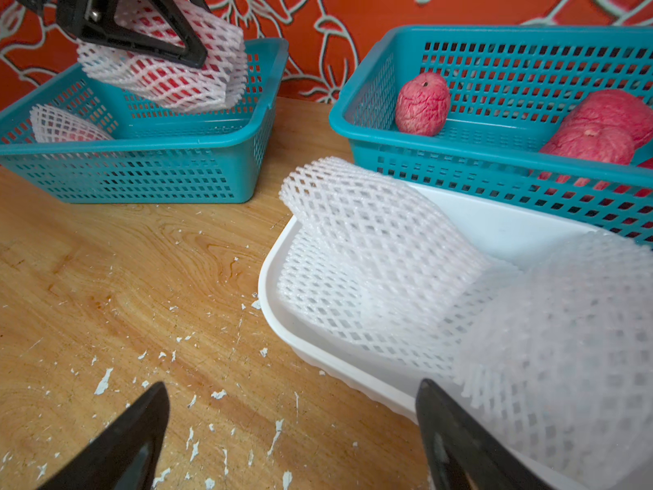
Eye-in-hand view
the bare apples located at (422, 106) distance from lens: 361mm
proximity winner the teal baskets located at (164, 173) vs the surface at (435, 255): the surface at (435, 255)
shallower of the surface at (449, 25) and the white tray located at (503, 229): the white tray located at (503, 229)
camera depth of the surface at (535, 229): 227mm
